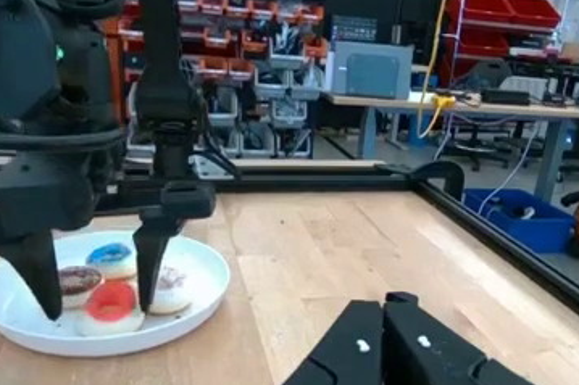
Operator: Is the blue donut seen at (116, 252) to the gripper's left or to its right? Answer in JSON.
Robot: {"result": "left"}
Operator: What's the approach distance from the fingertips to the blue donut seen at (116, 252) in centimetres? No need to be exact. Answer in JSON.
Robot: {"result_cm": 35}
